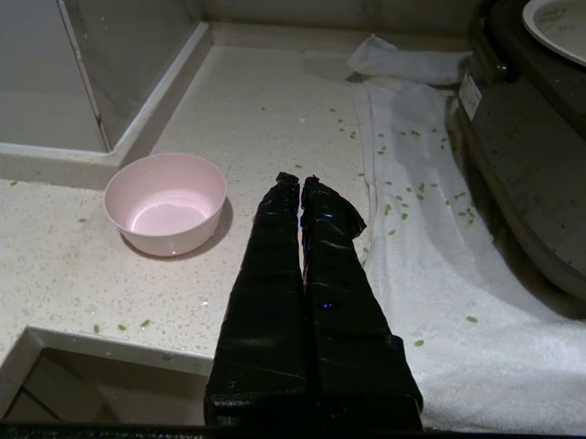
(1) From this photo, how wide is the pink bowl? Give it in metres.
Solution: 0.115
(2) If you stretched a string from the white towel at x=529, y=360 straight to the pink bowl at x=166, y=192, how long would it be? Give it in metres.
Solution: 0.370
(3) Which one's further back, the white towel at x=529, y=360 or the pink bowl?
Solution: pink bowl
